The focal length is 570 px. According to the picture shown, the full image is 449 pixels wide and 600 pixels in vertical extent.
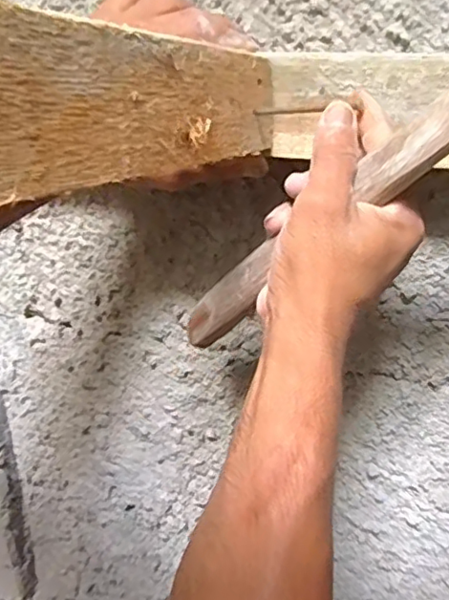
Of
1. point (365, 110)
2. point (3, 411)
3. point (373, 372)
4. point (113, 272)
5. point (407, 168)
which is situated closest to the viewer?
point (407, 168)

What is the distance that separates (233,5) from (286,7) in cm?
3.9

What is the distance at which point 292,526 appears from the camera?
28.2cm

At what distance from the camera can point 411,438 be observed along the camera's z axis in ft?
1.55

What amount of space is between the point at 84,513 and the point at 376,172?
1.732ft

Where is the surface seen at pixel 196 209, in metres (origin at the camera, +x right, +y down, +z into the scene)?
(-0.021, -0.073, 0.486)

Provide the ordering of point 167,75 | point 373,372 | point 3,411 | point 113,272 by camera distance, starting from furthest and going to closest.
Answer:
point 3,411 > point 113,272 > point 373,372 > point 167,75

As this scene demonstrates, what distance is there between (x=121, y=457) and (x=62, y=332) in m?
0.14

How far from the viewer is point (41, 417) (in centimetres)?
63.4

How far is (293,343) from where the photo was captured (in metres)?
0.30

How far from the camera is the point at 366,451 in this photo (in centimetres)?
49.1

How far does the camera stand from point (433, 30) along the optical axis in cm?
37.8

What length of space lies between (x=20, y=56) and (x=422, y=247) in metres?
0.32

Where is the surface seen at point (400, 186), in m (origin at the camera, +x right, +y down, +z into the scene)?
(0.094, -0.059, 0.300)

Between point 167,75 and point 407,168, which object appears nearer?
point 167,75

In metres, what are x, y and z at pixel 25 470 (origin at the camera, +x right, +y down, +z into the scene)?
(-0.223, 0.195, 0.667)

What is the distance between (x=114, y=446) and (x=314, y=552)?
1.165ft

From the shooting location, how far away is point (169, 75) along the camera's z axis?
0.869 feet

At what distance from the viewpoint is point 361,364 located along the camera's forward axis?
47.3cm

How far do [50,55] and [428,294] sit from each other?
1.061 feet

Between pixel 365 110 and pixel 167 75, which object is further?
pixel 365 110

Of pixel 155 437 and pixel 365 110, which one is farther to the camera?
pixel 155 437

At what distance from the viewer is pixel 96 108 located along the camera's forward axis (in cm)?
22.0
